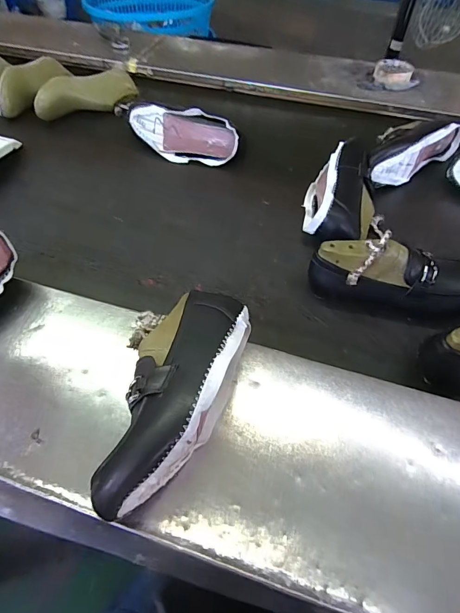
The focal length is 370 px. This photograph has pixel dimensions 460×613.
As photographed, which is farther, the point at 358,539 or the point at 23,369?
the point at 23,369

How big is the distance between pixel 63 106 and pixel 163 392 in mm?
732

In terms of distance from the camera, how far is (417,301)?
20.38 inches

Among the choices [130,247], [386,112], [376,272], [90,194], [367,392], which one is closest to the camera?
[367,392]

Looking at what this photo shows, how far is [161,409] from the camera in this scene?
1.073 feet

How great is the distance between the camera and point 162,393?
0.337 metres

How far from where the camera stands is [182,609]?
1.583 feet

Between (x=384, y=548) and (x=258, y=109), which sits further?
(x=258, y=109)

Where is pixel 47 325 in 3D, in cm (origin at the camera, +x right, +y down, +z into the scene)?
(-23.1, 2.4, 46.9)

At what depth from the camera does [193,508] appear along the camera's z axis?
1.163 feet

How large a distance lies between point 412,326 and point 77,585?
0.876m

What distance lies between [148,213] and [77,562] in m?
0.784

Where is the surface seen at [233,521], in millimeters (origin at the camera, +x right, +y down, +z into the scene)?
(3, 202, 350)

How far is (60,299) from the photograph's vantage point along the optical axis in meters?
0.491

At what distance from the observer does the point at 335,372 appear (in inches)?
17.11

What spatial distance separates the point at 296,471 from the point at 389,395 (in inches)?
5.38

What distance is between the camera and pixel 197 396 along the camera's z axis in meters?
0.329

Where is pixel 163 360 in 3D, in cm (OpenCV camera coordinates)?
(-6.5, 5.3, 36.7)

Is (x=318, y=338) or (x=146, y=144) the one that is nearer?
(x=318, y=338)

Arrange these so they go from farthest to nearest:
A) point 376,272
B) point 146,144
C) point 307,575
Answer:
point 146,144 → point 376,272 → point 307,575

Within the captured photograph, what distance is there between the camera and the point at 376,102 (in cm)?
81.2

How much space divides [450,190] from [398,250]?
34.6cm

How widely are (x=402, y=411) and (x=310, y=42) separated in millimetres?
2441
